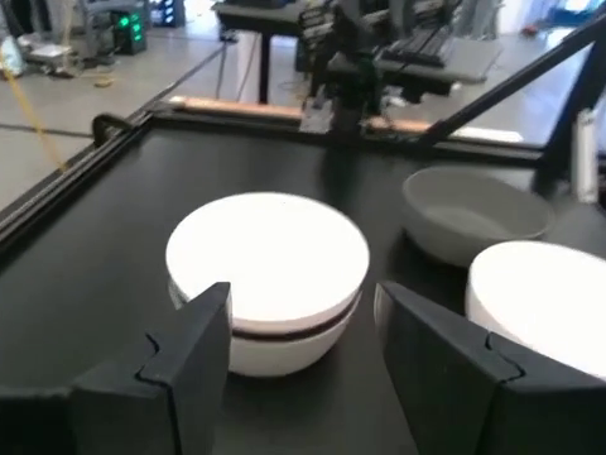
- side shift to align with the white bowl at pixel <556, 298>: right: 0.268 m
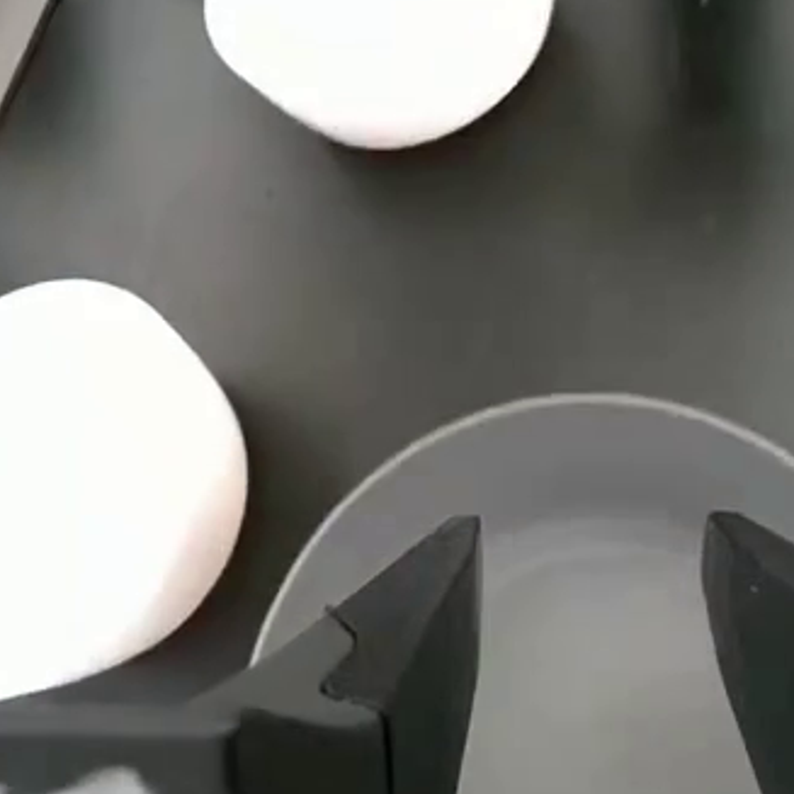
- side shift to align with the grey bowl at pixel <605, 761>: right: 0.016 m
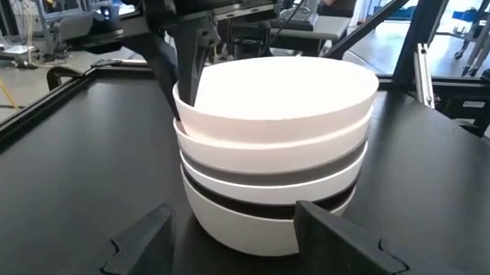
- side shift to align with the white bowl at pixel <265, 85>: right: 0.046 m
